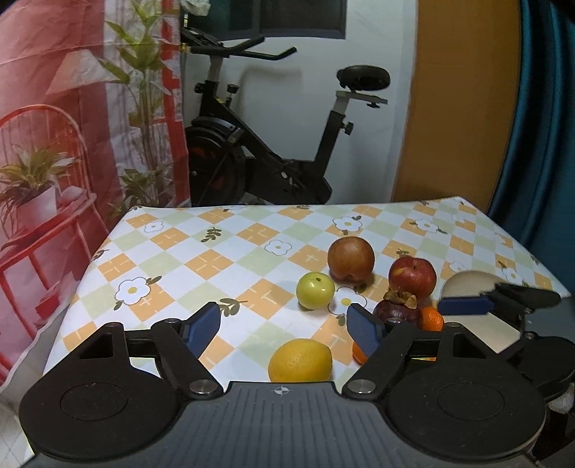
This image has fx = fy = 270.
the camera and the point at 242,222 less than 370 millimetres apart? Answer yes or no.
no
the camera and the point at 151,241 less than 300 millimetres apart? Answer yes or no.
no
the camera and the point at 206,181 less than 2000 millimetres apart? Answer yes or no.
yes
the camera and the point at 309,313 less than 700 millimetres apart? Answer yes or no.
yes
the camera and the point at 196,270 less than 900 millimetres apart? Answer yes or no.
yes
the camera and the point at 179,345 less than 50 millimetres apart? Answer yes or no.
no
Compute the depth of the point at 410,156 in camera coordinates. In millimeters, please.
643 millimetres
